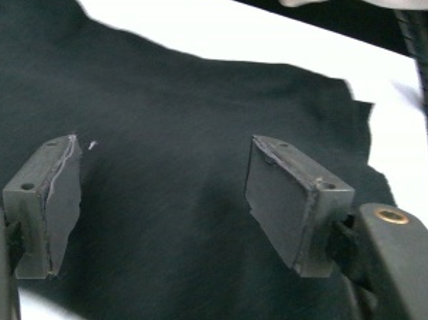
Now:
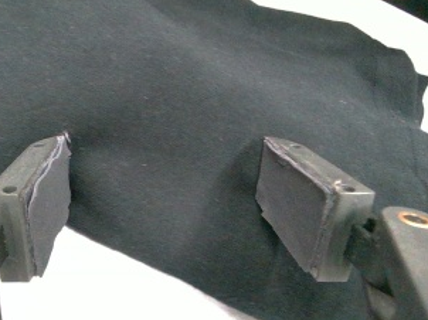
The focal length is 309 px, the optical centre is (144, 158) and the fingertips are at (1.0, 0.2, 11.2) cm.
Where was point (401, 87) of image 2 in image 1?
[346, 117]
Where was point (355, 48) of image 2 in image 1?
[299, 86]
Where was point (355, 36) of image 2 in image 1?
[296, 74]
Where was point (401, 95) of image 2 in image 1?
[347, 126]
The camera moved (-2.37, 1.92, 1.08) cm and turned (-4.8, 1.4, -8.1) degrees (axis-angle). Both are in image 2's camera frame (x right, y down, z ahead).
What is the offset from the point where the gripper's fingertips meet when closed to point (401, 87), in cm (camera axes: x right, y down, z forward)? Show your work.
Same point in image 1: (346, 117)
Lens distortion: small
Corrected for the turn = (346, 117) rotated by (4.8, -1.4, 8.1) degrees = (343, 120)
Parallax in x = 343 - 401 = -58 px
Pixels from centre = 343 - 144 = 199 px
Depth = (focal length × move right - pixels from centre × move ahead) / parallax = (309 × (-2.37) - 199 × 1.08) / (-58) = (-732.33 - 214.92) / (-58) = -947.25 / (-58) = 16.3 cm
Right of the camera ≈ 13.8 cm
Down from the camera ≈ -3.8 cm
Offset = (right, down, depth) - fingertips = (13.8, -3.8, 16.3) - (1.0, 0.2, 11.2) = (12.8, -4.0, 5.1) cm
Between the fingers? no
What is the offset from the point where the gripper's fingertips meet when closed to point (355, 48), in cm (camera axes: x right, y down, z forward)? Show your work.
Same point in image 1: (299, 86)
Lens distortion: small
Corrected for the turn = (299, 86) rotated by (4.8, -1.4, 8.1) degrees = (303, 82)
Parallax in x = 303 - 355 = -52 px
Pixels from centre = 303 - 144 = 159 px
Depth = (focal length × move right - pixels from centre × move ahead) / parallax = (309 × (-2.37) - 159 × 1.08) / (-52) = (-732.33 - 171.72) / (-52) = -904.05 / (-52) = 17.4 cm
Right of the camera ≈ 12.0 cm
Down from the camera ≈ -6.3 cm
Offset = (right, down, depth) - fingertips = (12.0, -6.3, 17.4) - (1.0, 0.2, 11.2) = (11.0, -6.5, 6.2) cm
Between the fingers? no
